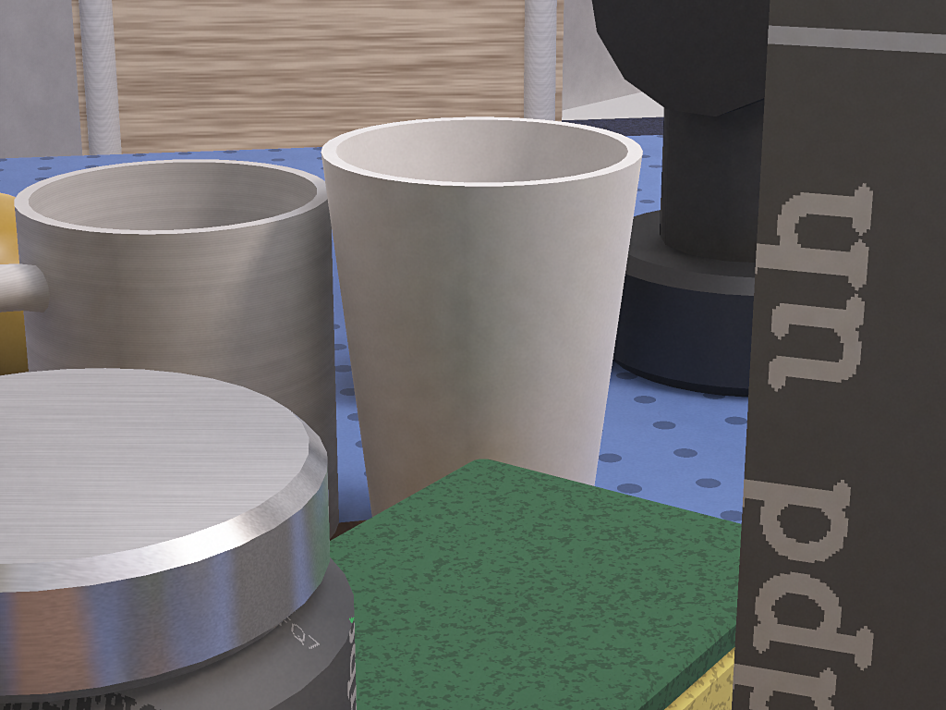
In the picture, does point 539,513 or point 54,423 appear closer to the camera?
point 54,423

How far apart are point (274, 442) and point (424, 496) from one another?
0.13 metres

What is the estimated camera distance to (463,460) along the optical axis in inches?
14.41

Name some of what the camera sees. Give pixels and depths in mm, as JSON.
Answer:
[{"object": "cup", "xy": [479, 291], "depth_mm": 350}]

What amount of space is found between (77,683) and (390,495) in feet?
0.68

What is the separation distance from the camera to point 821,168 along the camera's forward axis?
18.3 cm

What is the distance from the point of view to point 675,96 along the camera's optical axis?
1.598 ft

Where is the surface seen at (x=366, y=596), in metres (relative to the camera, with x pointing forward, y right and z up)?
(0.292, -0.018, -0.040)

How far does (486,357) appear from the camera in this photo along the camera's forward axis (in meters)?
0.36

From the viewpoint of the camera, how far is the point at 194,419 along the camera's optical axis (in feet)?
0.68

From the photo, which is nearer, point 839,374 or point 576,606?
point 839,374

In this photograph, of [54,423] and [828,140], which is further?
[54,423]

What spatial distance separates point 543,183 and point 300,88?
4.035ft

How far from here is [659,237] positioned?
1.736 ft

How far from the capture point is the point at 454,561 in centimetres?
30.5

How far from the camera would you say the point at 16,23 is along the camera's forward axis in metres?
3.59

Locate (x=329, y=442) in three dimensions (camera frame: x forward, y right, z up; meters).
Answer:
(0.399, -0.032, -0.020)

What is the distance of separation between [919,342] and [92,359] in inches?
8.74
